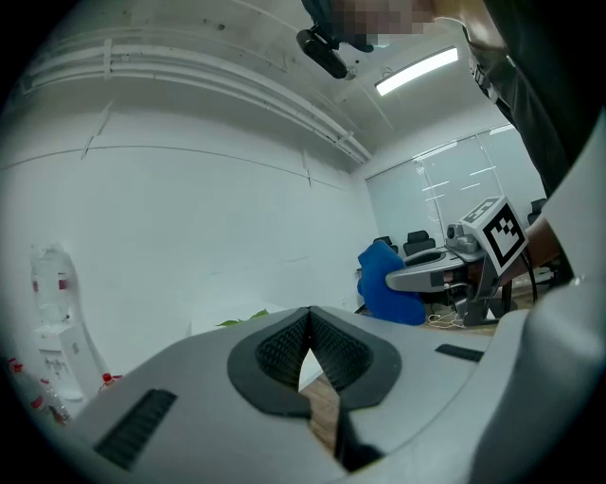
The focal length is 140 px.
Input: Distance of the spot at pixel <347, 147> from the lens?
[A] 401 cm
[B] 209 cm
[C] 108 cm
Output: B
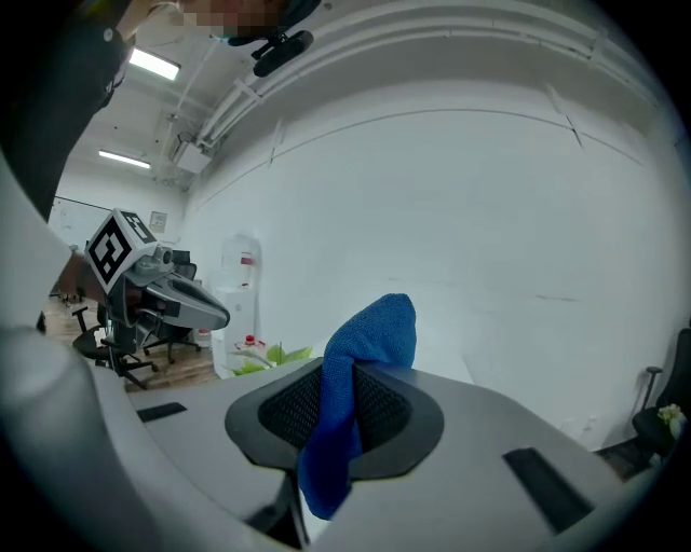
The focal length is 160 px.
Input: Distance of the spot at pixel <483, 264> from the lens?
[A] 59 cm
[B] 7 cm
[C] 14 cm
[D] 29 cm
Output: A
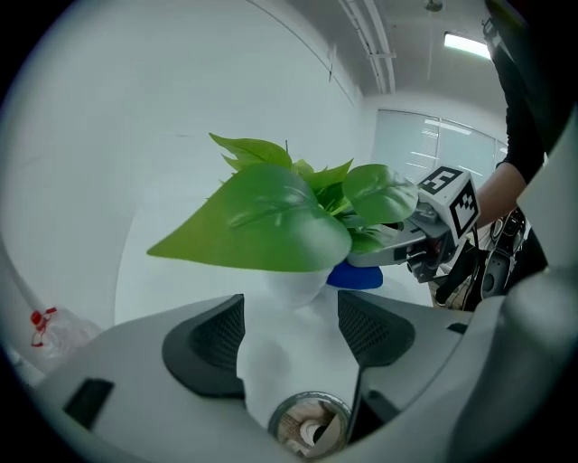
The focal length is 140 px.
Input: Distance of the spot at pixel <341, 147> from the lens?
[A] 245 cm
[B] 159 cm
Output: B
